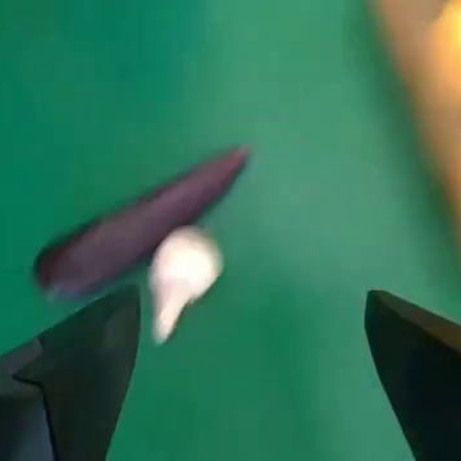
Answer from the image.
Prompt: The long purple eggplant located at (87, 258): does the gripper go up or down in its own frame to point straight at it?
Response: down

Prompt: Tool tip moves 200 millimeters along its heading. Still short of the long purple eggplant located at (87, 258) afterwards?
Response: no

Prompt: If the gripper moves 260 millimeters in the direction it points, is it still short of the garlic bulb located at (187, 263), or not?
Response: no

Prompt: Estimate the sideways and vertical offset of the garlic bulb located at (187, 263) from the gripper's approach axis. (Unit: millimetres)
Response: left 30 millimeters, down 50 millimeters

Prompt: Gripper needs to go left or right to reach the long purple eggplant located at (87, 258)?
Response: left

